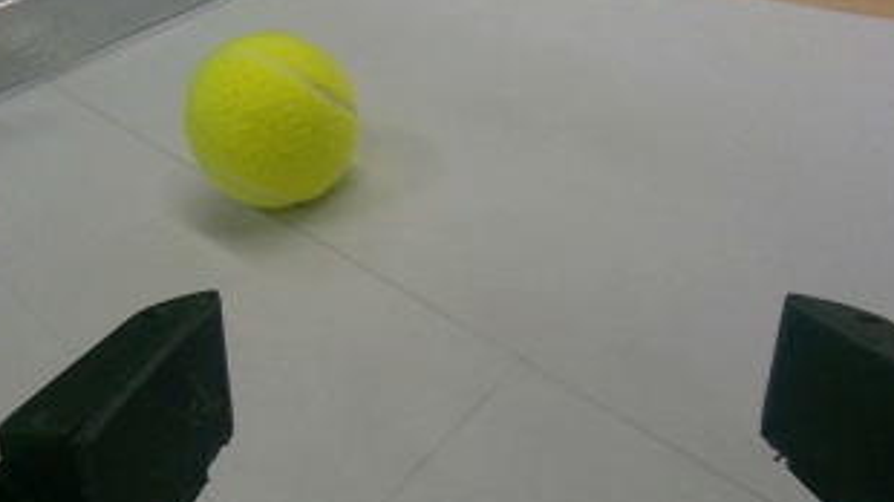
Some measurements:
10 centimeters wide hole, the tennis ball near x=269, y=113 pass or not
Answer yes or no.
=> Yes.
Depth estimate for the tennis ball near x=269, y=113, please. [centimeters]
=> 22.1 centimeters.
